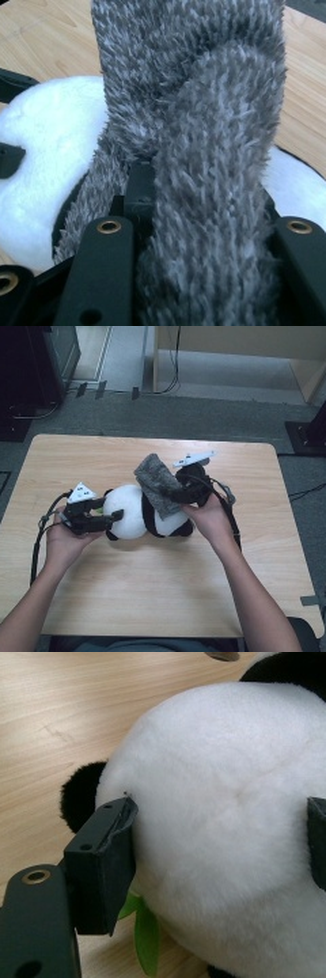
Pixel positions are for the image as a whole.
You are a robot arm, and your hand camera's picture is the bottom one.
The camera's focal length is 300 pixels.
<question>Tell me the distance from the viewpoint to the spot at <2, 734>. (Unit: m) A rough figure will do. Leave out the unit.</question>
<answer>0.24</answer>
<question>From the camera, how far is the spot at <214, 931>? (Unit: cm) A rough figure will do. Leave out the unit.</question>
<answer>9</answer>
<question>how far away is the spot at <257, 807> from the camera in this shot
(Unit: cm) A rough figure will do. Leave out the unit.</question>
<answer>8</answer>
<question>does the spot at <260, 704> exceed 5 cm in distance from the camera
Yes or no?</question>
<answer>yes</answer>
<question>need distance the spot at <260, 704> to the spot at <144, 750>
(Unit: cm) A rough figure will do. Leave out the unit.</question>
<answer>4</answer>
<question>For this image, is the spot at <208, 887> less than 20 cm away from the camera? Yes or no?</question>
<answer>yes</answer>
